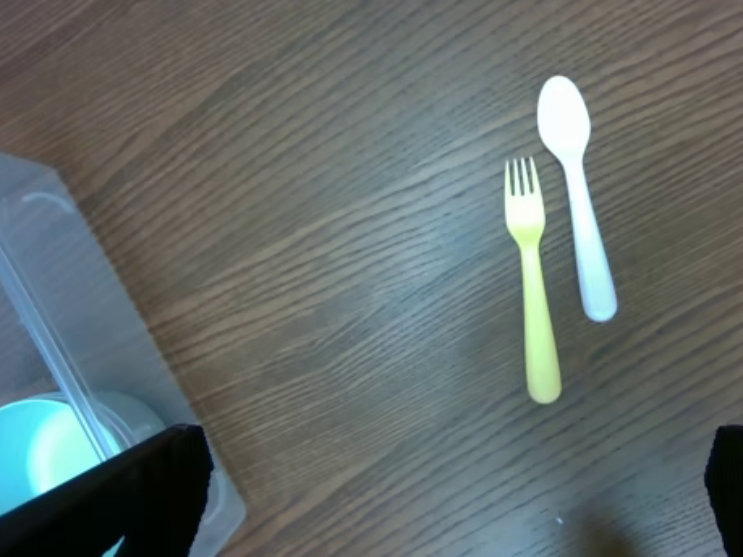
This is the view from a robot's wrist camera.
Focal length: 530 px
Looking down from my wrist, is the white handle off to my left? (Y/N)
N.

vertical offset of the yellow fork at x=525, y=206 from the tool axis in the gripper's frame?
Down 3.9 centimetres.

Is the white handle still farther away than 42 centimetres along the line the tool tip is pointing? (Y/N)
N.

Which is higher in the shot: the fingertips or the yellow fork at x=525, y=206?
The yellow fork at x=525, y=206.

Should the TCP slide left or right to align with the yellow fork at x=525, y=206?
right

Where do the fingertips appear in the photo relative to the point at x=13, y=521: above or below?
Above.

